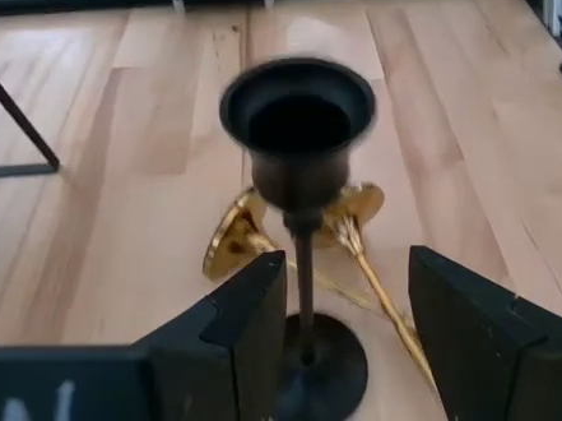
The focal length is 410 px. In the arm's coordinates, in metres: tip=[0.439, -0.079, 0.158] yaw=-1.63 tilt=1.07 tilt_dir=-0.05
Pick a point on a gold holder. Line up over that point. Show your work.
Gold holder: pixel (358, 203)
Spot straight below the gripper: (337, 417)
Offset right in the image ≈ 0.015 m
Offset up in the image ≈ 0.102 m
Image right, in the arm's axes = (cos(yaw), sin(yaw)) = (cos(-1.63), sin(-1.63)) = (-0.059, -0.998)
Image up, in the arm's axes = (-sin(yaw), cos(yaw)) = (0.998, -0.059)
Move = offset right * image right + offset up * image up = 0.015 * (-0.059, -0.998) + 0.102 * (0.998, -0.059) = (0.101, -0.021) m
New position = tip + move = (0.439, -0.079) + (0.101, -0.021) = (0.540, -0.100) m
Length of the move = sqrt(0.101^2 + (-0.021)^2) = 0.103 m
Lined up already (within 0.02 m)? 0.103 >= 0.02, so no
